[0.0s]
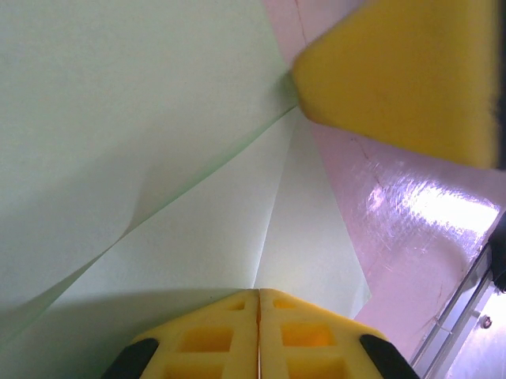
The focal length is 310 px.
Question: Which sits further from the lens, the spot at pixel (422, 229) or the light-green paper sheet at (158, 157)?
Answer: The spot at pixel (422, 229).

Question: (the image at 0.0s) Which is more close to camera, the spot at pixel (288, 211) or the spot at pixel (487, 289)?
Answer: The spot at pixel (288, 211).

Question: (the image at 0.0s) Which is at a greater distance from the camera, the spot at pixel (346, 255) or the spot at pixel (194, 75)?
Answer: The spot at pixel (346, 255).

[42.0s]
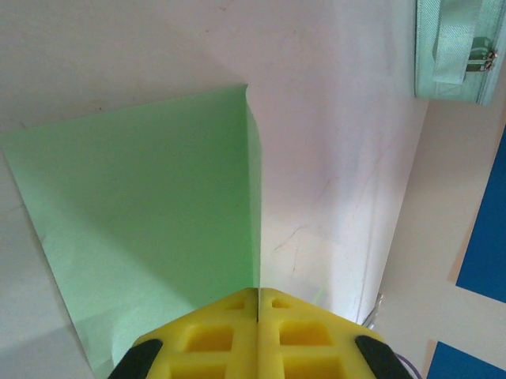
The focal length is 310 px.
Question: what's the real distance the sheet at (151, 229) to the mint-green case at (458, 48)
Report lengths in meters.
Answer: About 0.396 m.

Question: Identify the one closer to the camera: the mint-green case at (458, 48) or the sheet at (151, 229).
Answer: The sheet.

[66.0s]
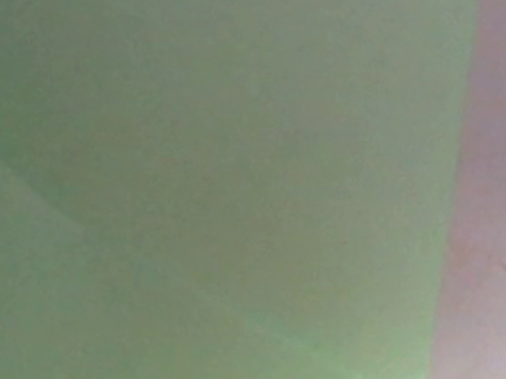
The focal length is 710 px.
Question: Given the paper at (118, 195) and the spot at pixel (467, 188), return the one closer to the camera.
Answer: The paper at (118, 195).

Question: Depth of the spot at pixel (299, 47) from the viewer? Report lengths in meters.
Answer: About 0.066 m.

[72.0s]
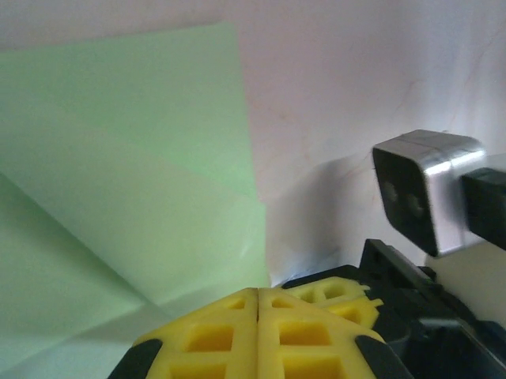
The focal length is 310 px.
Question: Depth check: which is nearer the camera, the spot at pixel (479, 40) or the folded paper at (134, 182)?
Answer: The folded paper at (134, 182).

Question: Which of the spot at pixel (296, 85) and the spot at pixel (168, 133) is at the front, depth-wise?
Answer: The spot at pixel (168, 133).

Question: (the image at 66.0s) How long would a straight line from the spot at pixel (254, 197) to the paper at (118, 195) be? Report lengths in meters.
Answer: About 0.014 m.

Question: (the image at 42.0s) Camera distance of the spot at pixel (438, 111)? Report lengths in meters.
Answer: About 0.609 m.

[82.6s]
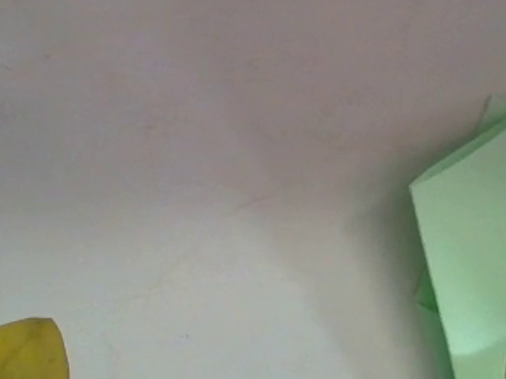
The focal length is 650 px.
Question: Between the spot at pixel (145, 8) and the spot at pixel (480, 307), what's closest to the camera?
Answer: The spot at pixel (145, 8).

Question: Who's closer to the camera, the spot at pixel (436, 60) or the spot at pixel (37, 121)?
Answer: The spot at pixel (37, 121).

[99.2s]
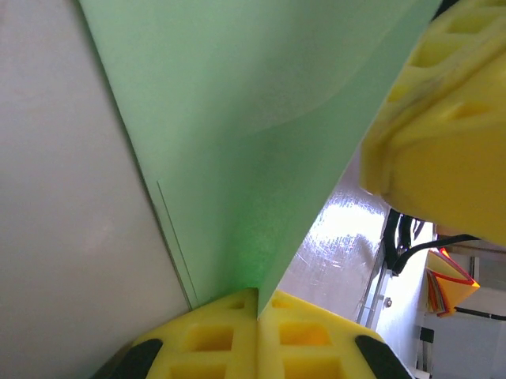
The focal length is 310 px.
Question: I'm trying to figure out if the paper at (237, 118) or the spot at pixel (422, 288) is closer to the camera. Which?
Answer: The paper at (237, 118).

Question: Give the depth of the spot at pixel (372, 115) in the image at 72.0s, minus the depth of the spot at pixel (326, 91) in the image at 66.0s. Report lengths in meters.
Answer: 0.106 m.

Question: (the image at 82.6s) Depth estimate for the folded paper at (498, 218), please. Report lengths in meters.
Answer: About 0.294 m.

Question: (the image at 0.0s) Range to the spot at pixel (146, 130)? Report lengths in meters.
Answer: About 0.065 m.

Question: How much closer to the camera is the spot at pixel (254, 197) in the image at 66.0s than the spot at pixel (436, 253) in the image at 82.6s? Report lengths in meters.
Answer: 0.210 m.

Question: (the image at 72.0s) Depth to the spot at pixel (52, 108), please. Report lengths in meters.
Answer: About 0.073 m.

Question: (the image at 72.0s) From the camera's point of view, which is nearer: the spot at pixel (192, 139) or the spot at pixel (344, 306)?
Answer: The spot at pixel (192, 139).

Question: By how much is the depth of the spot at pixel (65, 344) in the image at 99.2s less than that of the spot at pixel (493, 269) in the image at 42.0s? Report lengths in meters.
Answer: 0.519 m.

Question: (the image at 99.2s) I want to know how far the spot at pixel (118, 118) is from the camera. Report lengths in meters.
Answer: About 0.062 m.

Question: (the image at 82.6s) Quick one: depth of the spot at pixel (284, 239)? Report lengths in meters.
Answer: About 0.258 m.

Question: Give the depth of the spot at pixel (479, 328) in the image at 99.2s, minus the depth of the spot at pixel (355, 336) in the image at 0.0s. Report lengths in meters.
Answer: 1.780 m.

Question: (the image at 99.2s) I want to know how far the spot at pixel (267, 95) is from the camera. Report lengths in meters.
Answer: About 0.077 m.

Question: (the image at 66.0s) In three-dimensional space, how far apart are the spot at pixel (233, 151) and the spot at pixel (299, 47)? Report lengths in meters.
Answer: About 0.012 m.

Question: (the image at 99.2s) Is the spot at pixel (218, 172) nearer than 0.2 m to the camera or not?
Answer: Yes.

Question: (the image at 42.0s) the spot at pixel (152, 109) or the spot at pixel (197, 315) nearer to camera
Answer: The spot at pixel (197, 315).

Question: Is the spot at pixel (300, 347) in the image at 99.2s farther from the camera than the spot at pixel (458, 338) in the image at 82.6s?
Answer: No.

